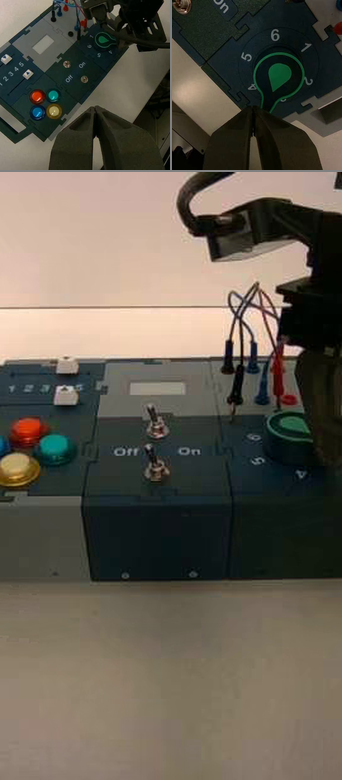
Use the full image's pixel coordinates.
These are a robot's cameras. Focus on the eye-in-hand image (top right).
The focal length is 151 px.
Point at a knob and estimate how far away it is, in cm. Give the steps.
Pixel: (279, 76)
Endpoints: (258, 90), (299, 60)
Size in the image = √((299 - 258)² + (90 - 60)²) = 51 px
Real size ≈ 4.1 cm
Depth = focal length · real size / size in the image = 151 · 4.1 / 51 = 12.1 cm
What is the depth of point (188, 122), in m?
0.495
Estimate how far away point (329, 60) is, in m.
0.131
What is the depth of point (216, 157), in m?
0.068
